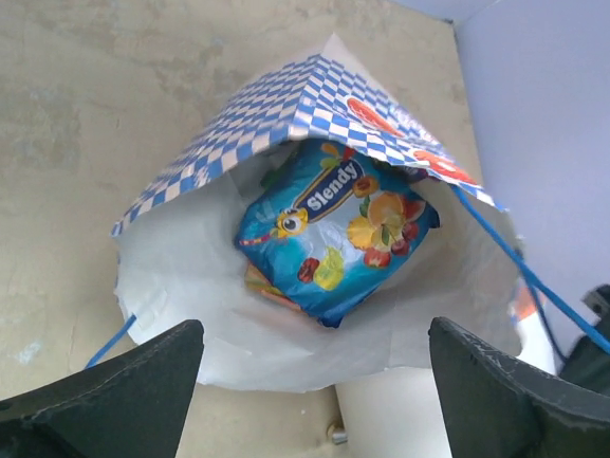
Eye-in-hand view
* **fingertip advance needed to reach the blue snack packet located at (338, 227):** 20.8 cm
* **hand lateral shift for the blue snack packet located at (338, 227):** 1.0 cm to the right
